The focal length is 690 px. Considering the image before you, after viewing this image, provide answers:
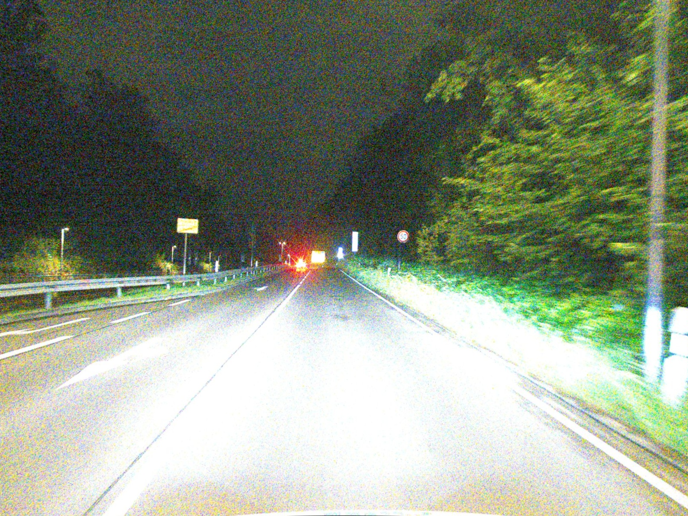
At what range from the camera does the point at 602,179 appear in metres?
11.9

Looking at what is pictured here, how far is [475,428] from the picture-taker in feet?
20.9

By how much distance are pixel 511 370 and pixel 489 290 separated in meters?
7.41

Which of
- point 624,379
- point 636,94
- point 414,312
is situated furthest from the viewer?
point 414,312

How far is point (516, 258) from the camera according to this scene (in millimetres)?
15611

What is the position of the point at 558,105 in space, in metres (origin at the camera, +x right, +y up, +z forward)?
(4.18, 2.83, 13.49)

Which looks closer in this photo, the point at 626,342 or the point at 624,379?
the point at 624,379

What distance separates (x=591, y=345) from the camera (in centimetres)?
966

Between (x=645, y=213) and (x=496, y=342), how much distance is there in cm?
316

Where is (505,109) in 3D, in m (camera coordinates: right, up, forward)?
(4.37, 3.83, 18.75)

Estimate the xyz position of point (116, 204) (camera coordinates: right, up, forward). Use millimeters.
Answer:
(-21434, 4857, 65437)

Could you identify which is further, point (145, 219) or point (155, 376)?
point (145, 219)

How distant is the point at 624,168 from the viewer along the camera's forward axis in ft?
35.6

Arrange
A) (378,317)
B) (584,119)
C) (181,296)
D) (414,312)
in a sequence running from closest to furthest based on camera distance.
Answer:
(584,119)
(378,317)
(414,312)
(181,296)

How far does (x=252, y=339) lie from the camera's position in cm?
1314

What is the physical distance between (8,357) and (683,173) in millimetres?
10243

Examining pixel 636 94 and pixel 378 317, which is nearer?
pixel 636 94

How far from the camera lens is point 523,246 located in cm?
1384

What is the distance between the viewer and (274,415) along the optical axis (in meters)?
6.85

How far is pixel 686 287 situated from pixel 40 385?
26.5 ft

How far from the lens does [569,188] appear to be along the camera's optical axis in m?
13.1

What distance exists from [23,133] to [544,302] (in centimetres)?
5605

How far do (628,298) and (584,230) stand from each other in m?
1.49
